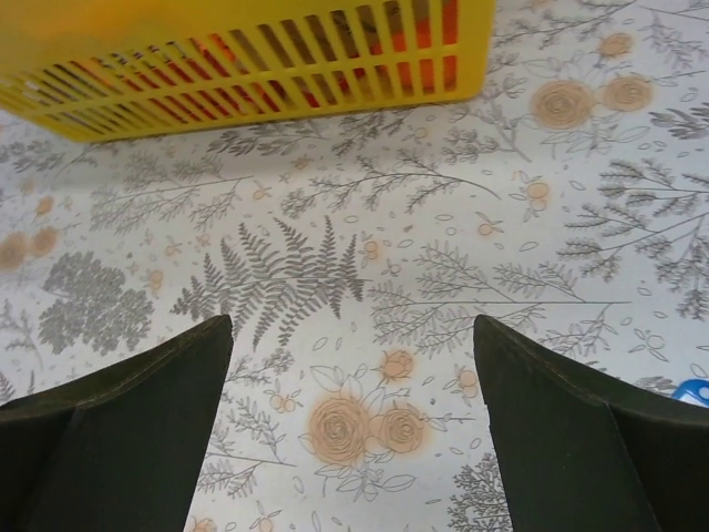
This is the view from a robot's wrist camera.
(1) Would the spot at pixel column 681, row 123 be more than 0.7 m from the camera in this shot? (yes/no)
Solution: No
(2) For this image, is the spot at pixel column 437, row 386 less than 0.1 m away from the camera? (yes/no)
Solution: No
(3) I want to know how far the spot at pixel column 417, row 75 is from the camera. Reply in plain English.
Solution: Approximately 0.283 m.
(4) What distance is there between the spot at pixel column 146, row 82 and the spot at pixel column 6, row 116? Reply in plain English.
Solution: Approximately 0.290 m.
(5) Does the spot at pixel column 589, row 371 or the spot at pixel column 106, row 42 sit farther from the camera? Reply in plain English.
Solution: The spot at pixel column 106, row 42, I'd say.
(6) How do the spot at pixel column 146, row 82 and the spot at pixel column 6, row 116 compare, which is closer to the camera? Reply in plain English.
Solution: Closer: the spot at pixel column 146, row 82
